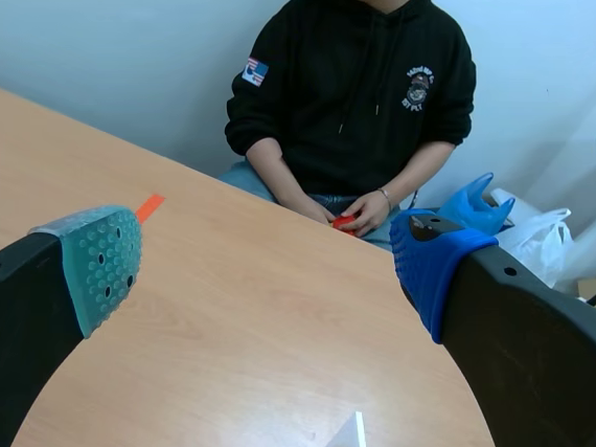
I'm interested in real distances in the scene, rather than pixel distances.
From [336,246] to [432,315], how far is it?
556mm

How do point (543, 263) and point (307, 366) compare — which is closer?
point (307, 366)

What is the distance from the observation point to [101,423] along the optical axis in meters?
0.385

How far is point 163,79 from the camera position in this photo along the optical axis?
1.046 m

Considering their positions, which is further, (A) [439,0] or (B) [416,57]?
(A) [439,0]

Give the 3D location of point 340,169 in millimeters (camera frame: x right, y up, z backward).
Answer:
(97, 126, -941)

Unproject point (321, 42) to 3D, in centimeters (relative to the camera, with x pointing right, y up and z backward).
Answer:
(4.9, 37.8, -84.2)

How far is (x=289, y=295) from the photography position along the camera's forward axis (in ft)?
1.838

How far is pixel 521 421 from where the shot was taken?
0.078m

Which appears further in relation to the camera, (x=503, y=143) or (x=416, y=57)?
(x=503, y=143)

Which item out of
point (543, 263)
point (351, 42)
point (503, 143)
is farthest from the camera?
point (503, 143)

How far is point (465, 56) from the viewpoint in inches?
34.39

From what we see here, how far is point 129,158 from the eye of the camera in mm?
669

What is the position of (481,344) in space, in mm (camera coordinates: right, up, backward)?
(40, -27, -89)

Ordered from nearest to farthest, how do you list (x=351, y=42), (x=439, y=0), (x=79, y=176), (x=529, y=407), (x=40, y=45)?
(x=529, y=407) → (x=79, y=176) → (x=351, y=42) → (x=40, y=45) → (x=439, y=0)

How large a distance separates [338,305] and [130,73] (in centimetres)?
81.7

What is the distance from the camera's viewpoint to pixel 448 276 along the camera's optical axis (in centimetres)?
10.0

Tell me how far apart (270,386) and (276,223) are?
0.273 m

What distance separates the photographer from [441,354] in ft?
1.841

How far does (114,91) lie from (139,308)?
0.770 meters

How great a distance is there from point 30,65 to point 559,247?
181.8 centimetres

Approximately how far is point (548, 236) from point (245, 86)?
1.318 m

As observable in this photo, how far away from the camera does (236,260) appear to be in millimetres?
580
